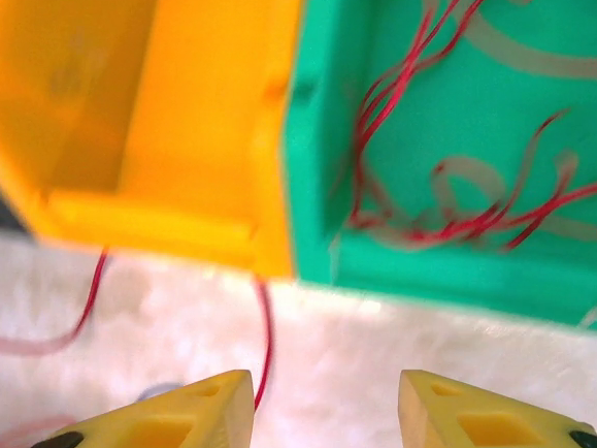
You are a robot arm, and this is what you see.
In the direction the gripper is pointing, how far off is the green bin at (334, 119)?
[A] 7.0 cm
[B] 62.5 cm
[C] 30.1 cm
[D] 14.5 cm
[A] 7.0 cm
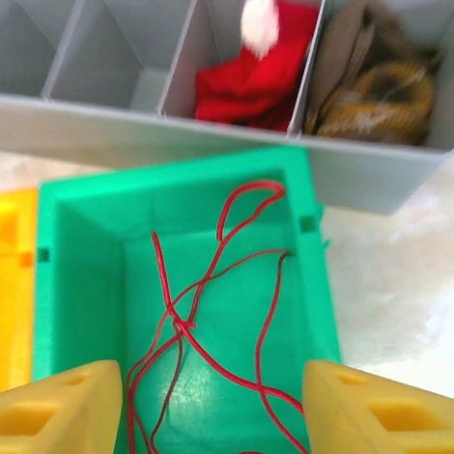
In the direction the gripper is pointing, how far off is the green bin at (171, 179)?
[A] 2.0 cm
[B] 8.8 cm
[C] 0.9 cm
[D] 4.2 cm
[B] 8.8 cm
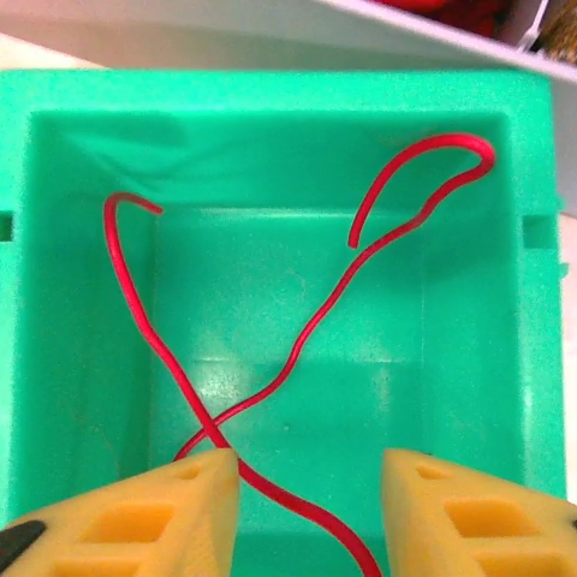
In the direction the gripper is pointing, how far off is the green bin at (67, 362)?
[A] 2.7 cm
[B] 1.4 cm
[A] 2.7 cm
